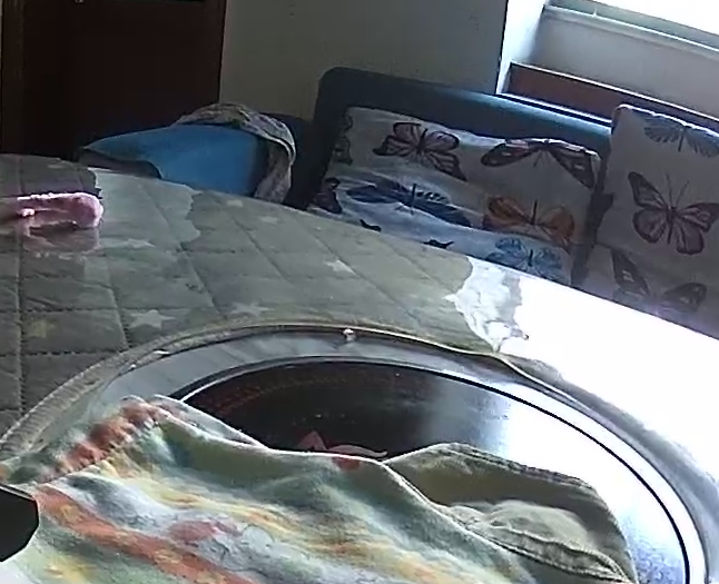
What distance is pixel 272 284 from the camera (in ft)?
1.699

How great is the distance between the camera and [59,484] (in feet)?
0.825

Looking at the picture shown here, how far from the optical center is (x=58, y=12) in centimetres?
270.5

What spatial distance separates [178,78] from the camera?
2594mm

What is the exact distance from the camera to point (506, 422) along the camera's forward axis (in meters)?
0.391

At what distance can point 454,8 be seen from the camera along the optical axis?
2039 millimetres

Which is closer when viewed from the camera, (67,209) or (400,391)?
(400,391)

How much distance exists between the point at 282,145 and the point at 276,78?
0.480m

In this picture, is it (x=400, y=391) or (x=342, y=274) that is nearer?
(x=400, y=391)

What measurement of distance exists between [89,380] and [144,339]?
0.182ft

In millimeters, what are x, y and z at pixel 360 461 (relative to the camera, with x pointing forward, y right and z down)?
(283, 1, 58)

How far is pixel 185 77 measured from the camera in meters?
2.586

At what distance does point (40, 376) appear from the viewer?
13.85 inches

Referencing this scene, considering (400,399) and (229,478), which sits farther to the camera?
(400,399)

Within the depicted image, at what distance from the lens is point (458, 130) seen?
1.956m

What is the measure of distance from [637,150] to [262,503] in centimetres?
166.8

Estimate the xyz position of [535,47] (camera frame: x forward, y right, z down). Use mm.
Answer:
(2501, 576, -779)

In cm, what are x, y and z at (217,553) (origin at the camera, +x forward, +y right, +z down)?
(22.9, -4.0, 7.6)

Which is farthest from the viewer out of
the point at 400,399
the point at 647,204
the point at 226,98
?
the point at 226,98

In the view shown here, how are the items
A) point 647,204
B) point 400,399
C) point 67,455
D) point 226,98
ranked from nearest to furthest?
point 67,455
point 400,399
point 647,204
point 226,98

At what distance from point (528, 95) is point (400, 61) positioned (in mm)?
369

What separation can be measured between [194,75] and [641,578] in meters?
2.250

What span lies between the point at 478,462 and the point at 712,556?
11.0cm
